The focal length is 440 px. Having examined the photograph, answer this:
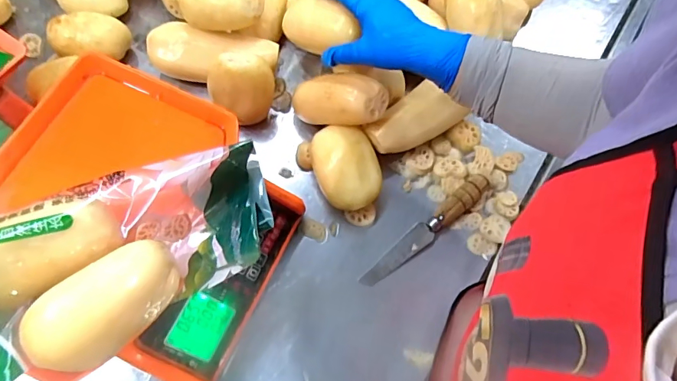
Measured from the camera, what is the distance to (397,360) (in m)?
0.498

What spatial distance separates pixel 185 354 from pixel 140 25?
0.489 m

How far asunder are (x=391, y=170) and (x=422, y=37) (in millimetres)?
187

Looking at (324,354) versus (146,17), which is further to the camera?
(146,17)

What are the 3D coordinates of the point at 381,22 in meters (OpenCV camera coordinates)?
(0.046, -0.180, 0.473)

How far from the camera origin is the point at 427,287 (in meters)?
0.532

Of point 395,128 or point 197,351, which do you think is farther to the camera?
point 395,128

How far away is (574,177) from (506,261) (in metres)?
0.065

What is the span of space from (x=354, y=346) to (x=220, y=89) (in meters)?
0.341

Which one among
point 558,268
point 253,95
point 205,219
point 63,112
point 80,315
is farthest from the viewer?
point 253,95

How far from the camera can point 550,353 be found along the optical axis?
21.6 centimetres

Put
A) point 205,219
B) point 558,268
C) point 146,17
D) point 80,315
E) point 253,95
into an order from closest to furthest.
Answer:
point 558,268 → point 80,315 → point 205,219 → point 253,95 → point 146,17

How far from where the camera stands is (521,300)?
0.249 m

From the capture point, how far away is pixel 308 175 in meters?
0.571

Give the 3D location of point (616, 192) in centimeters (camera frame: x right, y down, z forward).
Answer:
(14.4, 0.1, 22.8)

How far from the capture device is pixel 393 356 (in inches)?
19.68

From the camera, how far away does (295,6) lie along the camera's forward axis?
21.48 inches

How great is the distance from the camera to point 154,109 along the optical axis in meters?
0.472

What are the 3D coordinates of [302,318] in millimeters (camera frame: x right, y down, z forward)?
(-42, 149, 513)

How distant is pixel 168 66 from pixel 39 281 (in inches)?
12.81

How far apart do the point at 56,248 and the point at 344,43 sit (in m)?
0.357

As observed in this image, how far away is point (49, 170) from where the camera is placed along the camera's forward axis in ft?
1.499

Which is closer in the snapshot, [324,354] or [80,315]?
[80,315]
